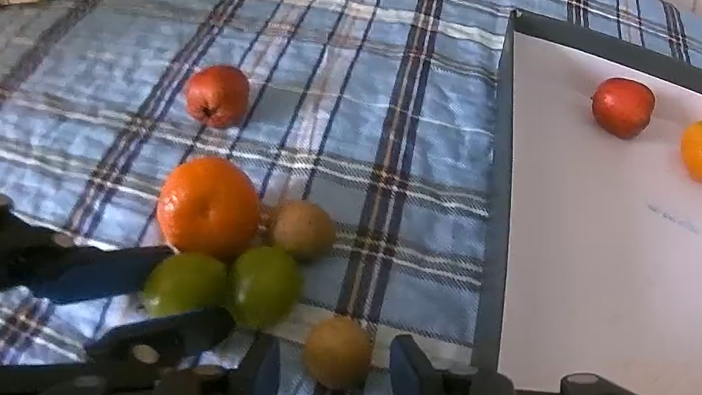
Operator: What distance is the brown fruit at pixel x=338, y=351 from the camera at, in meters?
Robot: approx. 0.177 m
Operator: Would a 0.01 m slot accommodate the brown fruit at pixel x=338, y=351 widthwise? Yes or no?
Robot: no
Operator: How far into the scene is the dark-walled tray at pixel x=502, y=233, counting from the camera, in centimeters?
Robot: approx. 18.3 cm
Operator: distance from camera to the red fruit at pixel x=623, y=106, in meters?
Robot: approx. 0.252 m
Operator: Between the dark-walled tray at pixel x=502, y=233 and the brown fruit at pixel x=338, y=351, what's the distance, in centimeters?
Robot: approx. 6.9 cm
